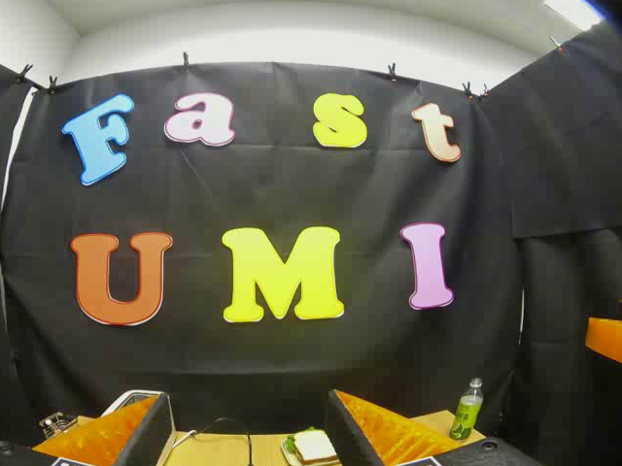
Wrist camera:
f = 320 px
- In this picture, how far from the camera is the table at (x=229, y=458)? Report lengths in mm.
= 526
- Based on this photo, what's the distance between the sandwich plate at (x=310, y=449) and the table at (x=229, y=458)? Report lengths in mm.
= 196
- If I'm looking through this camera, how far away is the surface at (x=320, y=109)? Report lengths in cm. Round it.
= 98
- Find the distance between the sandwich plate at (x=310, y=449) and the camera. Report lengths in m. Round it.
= 0.55
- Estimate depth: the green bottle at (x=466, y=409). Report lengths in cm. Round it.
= 56
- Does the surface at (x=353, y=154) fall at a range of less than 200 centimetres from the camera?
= Yes
